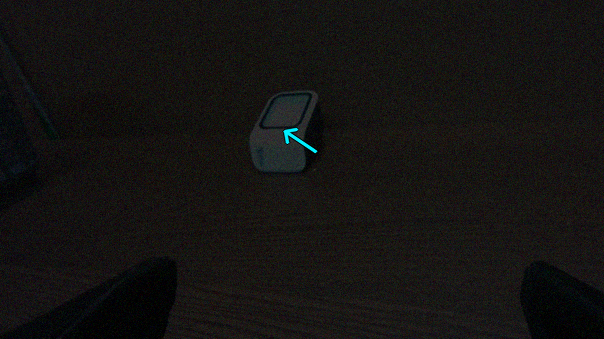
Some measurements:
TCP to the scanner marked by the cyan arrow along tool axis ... 41.7 centimeters
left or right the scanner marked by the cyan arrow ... left
